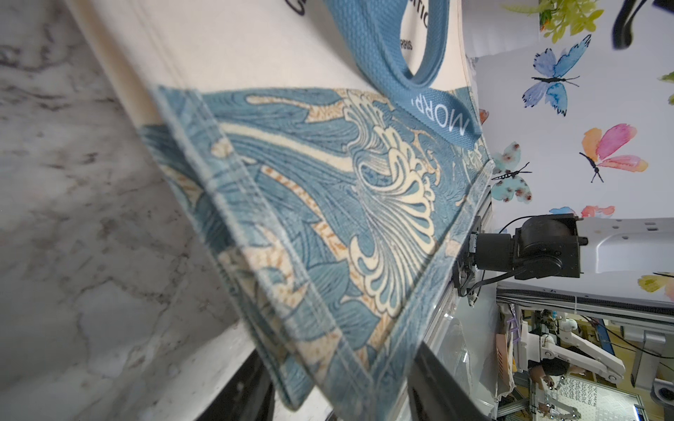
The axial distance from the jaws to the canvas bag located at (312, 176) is 1.2cm.
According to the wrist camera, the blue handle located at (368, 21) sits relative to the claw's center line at 11.1cm up.
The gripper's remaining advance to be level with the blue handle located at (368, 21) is 5.8cm.
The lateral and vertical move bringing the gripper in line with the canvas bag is 0.9cm to the left and 6.4cm up.
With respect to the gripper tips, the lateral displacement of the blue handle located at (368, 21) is 1.2cm to the right.
